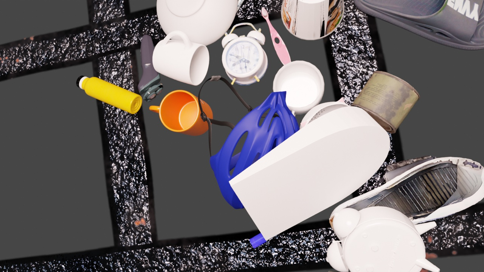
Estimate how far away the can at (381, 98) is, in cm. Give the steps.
Opposite edges: (365, 84), (407, 114)
True span ≈ 9.1 cm
Span in pixels = √((407 − 365)² + (114 − 84)²) = 52 px
Focal length ≈ 350 px
Distance = focal length × true span / span in pixels = 350 × 9.1 / 52 = 61.2 cm
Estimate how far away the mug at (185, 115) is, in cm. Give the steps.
Opposite edges: (149, 109), (211, 109)
True span ≈ 12.2 cm
Span in pixels = 211 − 149 = 62 px
Distance = focal length × true span / span in pixels = 350 × 12.2 / 62 = 68.9 cm
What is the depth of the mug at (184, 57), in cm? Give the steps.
Opposite edges: (155, 46), (207, 70)
True span ≈ 11.4 cm
Span in pixels = √((207 − 155)² + (70 − 46)²) = 57 px
Distance = focal length × true span / span in pixels = 350 × 11.4 / 57 = 70.0 cm
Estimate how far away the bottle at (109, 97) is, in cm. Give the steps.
Opposite edges: (77, 80), (141, 106)
True span ≈ 14.8 cm
Span in pixels = √((141 − 77)² + (106 − 80)²) = 69 px
Distance = focal length × true span / span in pixels = 350 × 14.8 / 69 = 75.1 cm
